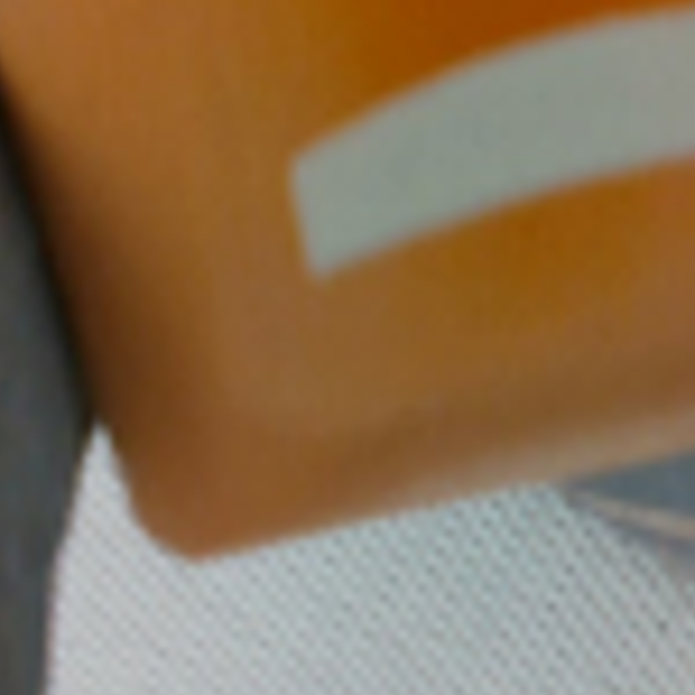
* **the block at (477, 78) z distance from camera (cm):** 5.6
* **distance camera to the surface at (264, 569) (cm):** 15.4
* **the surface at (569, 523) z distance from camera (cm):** 15.0
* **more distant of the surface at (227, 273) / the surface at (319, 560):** surface at (319, 560)
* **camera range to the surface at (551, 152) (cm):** 5.8
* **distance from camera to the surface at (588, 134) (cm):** 5.7
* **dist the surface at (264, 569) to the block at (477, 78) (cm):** 10.5
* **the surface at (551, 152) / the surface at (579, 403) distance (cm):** 1.3
